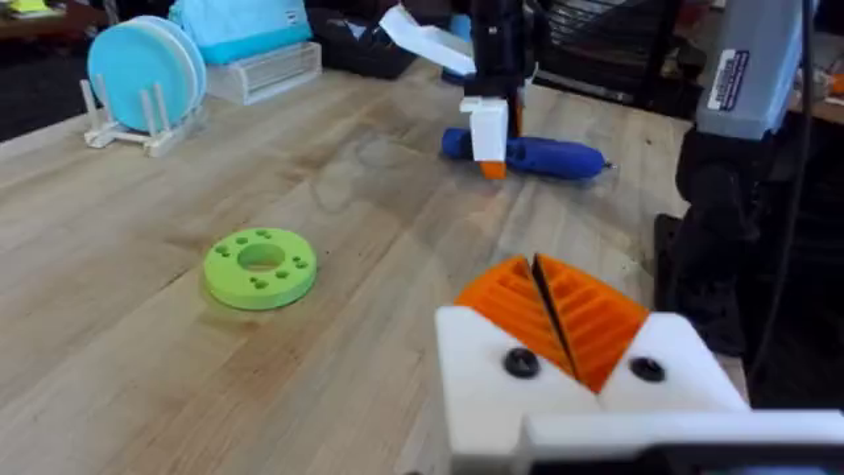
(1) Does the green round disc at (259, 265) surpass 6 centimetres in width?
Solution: yep
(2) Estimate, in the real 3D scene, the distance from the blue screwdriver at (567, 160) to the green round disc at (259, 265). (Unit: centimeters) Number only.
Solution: 39.3
